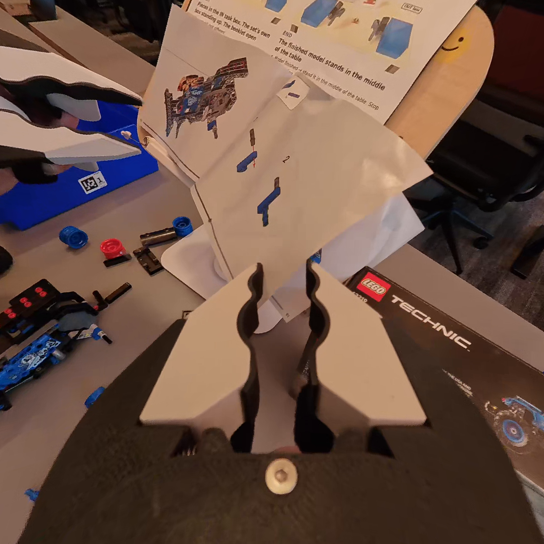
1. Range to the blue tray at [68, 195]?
approximately 49.8cm
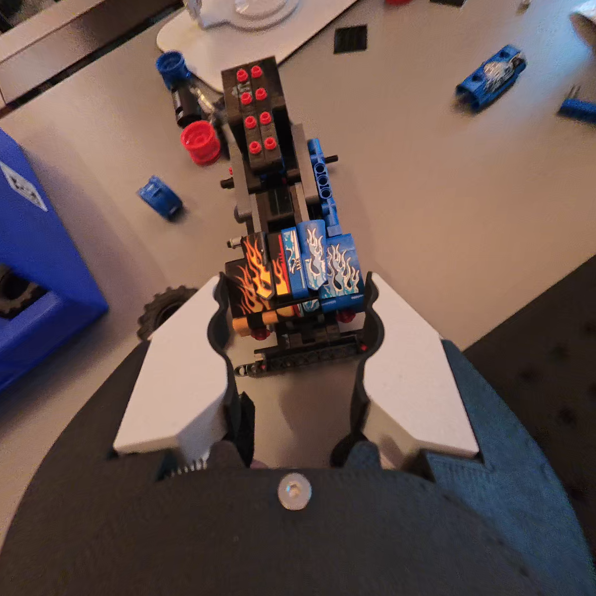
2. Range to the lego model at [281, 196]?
approximately 15.6cm
